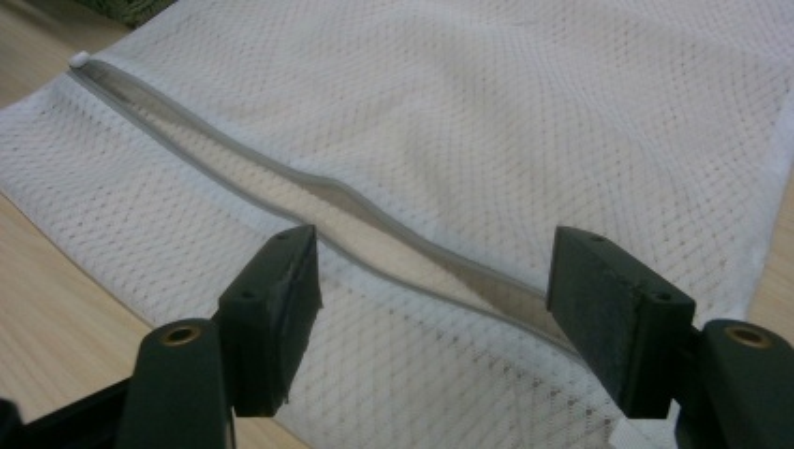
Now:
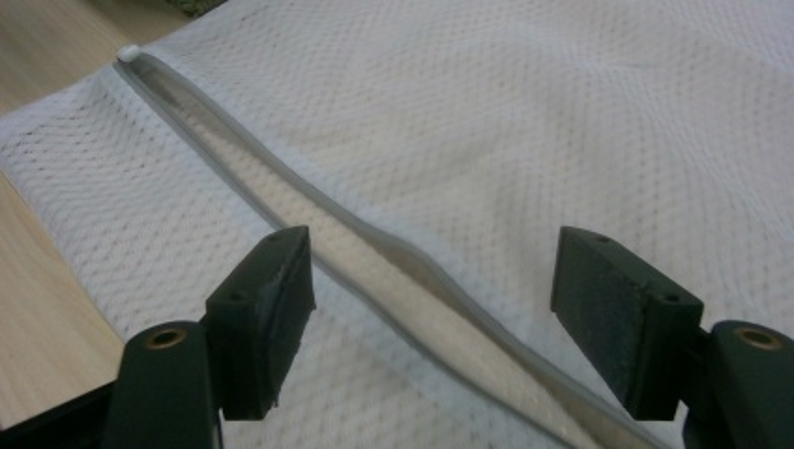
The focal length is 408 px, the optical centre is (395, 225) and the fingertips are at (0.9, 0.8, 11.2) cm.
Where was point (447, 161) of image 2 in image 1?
[363, 116]
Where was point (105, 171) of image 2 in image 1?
[70, 159]
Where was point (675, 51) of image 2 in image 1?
[548, 8]
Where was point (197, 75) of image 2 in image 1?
[143, 72]
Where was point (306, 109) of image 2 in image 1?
[241, 90]
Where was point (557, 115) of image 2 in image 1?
[453, 69]
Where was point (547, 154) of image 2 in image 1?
[447, 101]
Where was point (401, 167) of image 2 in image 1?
[324, 124]
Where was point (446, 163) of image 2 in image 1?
[362, 117]
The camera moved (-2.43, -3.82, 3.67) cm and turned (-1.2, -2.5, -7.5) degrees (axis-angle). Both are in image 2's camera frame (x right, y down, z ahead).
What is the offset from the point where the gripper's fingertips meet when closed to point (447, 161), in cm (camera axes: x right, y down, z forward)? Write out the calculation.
In image 1: (363, 116)
Lens distortion: small
Without the rotation = (363, 116) rotated by (1.2, 2.5, 7.5) degrees = (396, 105)
Shift in y = 105 - 161 = -56 px
Pixels from centre = 105 - 225 = -120 px
Depth = (focal length * move down - pixels from centre * move ahead) / shift = (408 * (-3.82) - (-120) * 3.67) / (-56) = (-1558.56 - (-440.4)) / (-56) = -1118.16 / (-56) = 20.0 cm
Right of the camera = (x - centre x) * depth / focal length = (447 - 395) * 20.0 / 408 = 2.5 cm
Down from the camera = (y - centre y) * depth / focal length = (161 - 225) * 20.0 / 408 = -3.1 cm
From the fingertips = (right, down, depth) - fingertips = (2.5, -3.1, 20.0) - (0.9, 0.8, 11.2) = (1.6, -3.9, 8.8) cm
If I closed now, would that point be between the fingertips? no
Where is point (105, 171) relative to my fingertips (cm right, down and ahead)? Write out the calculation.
In image 1: (70, 159)
Lens distortion: small
Without the rotation = (70, 159) rotated by (1.2, 2.5, 7.5) degrees = (108, 113)
Shift in y = 113 - 171 = -58 px
Pixels from centre = 113 - 225 = -112 px
Depth = (focal length * move down - pixels from centre * move ahead) / shift = (408 * (-3.82) - (-112) * 3.67) / (-58) = (-1558.56 - (-411.04)) / (-58) = -1147.52 / (-58) = 19.8 cm
Right of the camera = (x - centre x) * depth / focal length = (105 - 395) * 19.8 / 408 = -14.1 cm
Down from the camera = (y - centre y) * depth / focal length = (171 - 225) * 19.8 / 408 = -2.6 cm
From the fingertips = (right, down, depth) - fingertips = (-14.1, -2.6, 19.8) - (0.9, 0.8, 11.2) = (-15.0, -3.4, 8.6) cm
If I closed now, would that point be between the fingertips? no
